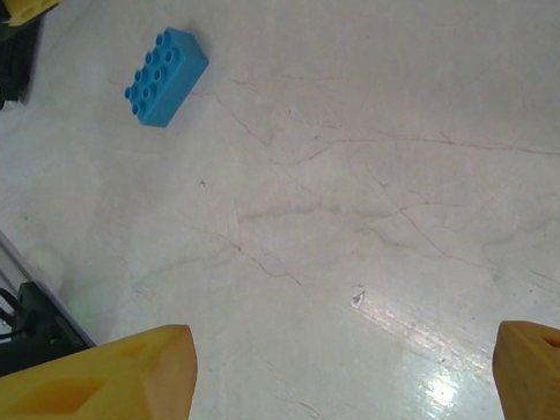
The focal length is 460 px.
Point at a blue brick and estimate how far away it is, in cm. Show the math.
Position in the image: (175, 65)
Edges: (138, 118), (192, 36)
Apparent size = √((192 − 138)² + (118 − 36)²) = 98 px
Actual size ≈ 6.7 cm
Distance from the camera = focal length × actual size ÷ apparent size = 460 × 6.7 ÷ 98 = 31.4 cm
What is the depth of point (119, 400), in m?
0.064
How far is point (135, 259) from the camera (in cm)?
35.0
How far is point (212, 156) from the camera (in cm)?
30.0
